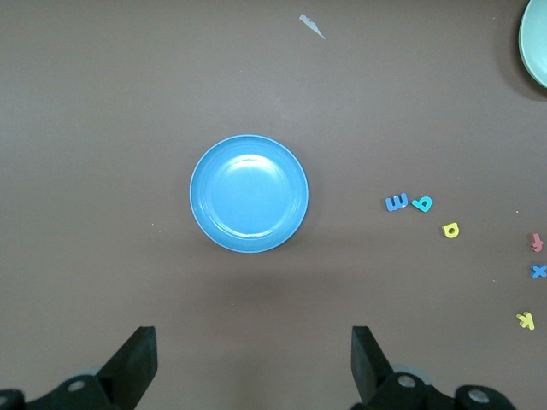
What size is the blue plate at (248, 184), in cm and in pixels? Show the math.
Actual span ≈ 19.7 cm
Edges: (190, 193), (308, 193)
Span in the image = 308 − 190 = 118 px
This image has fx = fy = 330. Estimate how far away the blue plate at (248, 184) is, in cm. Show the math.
Distance = focal length × actual span ÷ span in the image = 330 × 19.7 ÷ 118 = 55.1 cm
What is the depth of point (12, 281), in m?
0.599
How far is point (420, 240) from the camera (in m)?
0.582
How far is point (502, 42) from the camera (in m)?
0.539
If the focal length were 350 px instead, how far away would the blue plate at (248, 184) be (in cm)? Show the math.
Distance = focal length × actual span ÷ span in the image = 350 × 19.7 ÷ 118 = 58.4 cm
